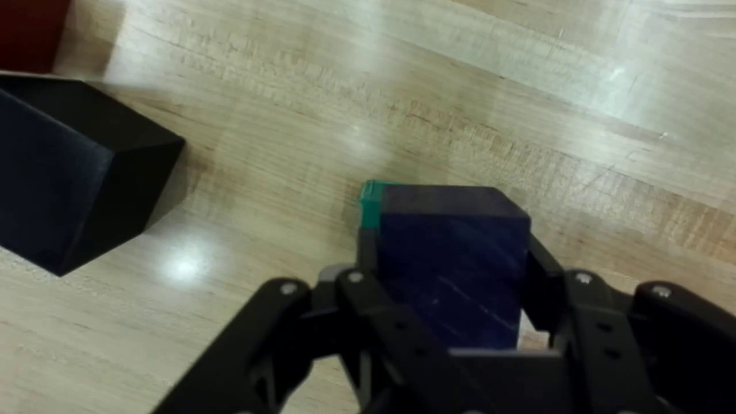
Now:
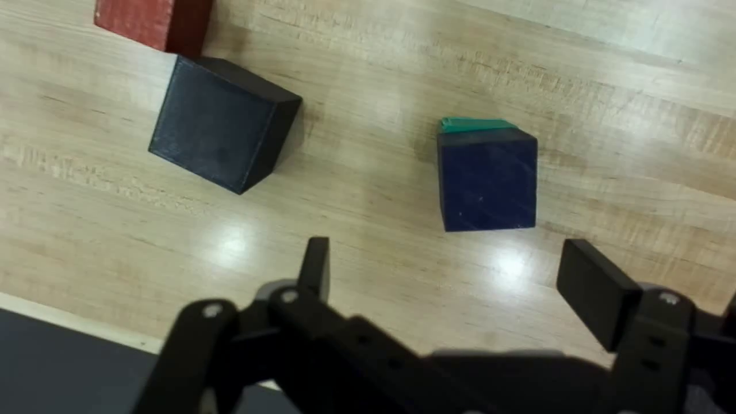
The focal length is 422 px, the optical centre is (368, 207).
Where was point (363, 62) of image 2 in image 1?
[267, 102]
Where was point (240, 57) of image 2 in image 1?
[104, 81]
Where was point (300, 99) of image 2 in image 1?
[181, 141]
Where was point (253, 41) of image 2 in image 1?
[122, 61]
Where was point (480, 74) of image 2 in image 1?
[415, 129]
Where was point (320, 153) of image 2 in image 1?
[207, 212]
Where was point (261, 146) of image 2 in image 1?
[93, 209]
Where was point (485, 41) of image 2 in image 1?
[423, 89]
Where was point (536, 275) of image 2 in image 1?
hidden
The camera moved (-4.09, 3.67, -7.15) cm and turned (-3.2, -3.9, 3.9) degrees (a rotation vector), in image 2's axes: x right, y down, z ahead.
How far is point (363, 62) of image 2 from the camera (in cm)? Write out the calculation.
In image 1: (267, 102)
Lens distortion: small
Without the rotation = (267, 102) rotated by (3.2, 3.9, -3.9) degrees = (288, 85)
Parallax in x = 288 − 363 = -75 px
Pixels from centre = 288 − 368 = -80 px
Depth = (focal length × move right − pixels from centre × move ahead) ÷ parallax = (422 × (-4.09) − (-80) × (-7.15)) ÷ (-75) = (-1725.98 − 572) ÷ (-75) = -2297.98 ÷ (-75) = 30.6 cm
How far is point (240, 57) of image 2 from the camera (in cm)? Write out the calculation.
In image 1: (104, 81)
Lens distortion: small
Without the rotation = (104, 81) rotated by (3.2, 3.9, -3.9) degrees = (130, 78)
Parallax in x = 130 − 240 = -110 px
Pixels from centre = 130 − 368 = -238 px
Depth = (focal length × move right − pixels from centre × move ahead) ÷ parallax = (422 × (-4.09) − (-238) × (-7.15)) ÷ (-110) = (-1725.98 − 1701.7) ÷ (-110) = -3427.68 ÷ (-110) = 31.2 cm
